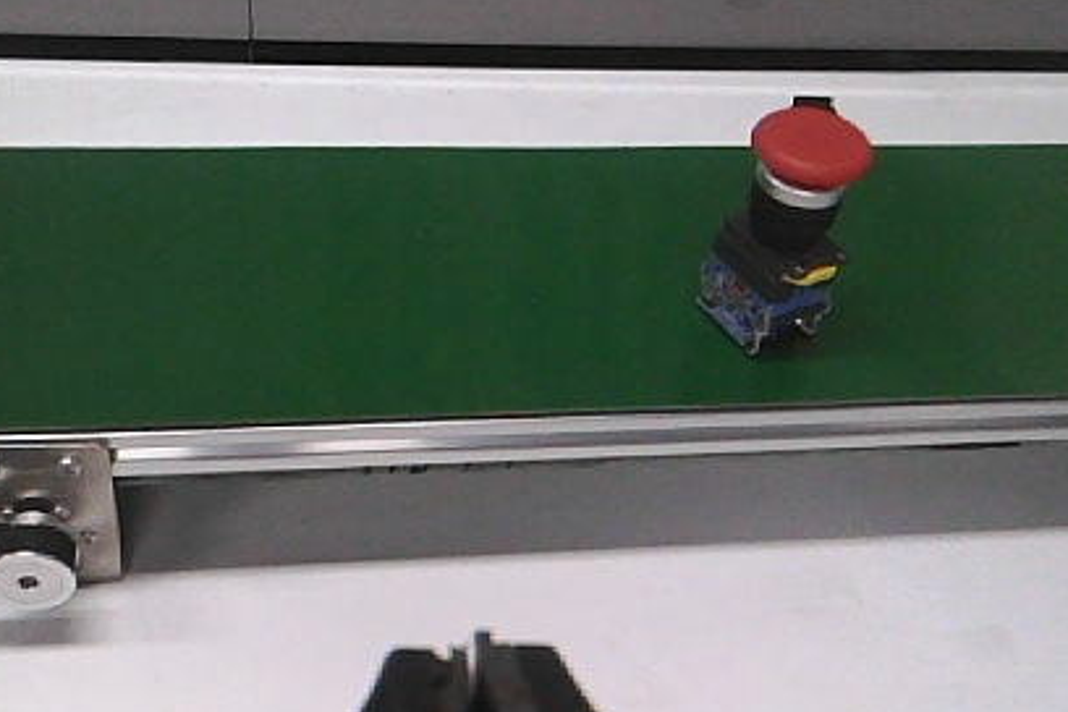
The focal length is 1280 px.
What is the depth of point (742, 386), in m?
0.429
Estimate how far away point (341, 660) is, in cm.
42.3
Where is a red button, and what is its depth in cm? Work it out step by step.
Location: (810, 147)
Edge pixels: (755, 149), (872, 149)
Apparent size = 872 - 755 = 117 px
Physical size: about 3.7 cm
Distance = focal length * physical size / apparent size = 1280 * 3.7 / 117 = 40.5 cm
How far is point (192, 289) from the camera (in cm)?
43.9
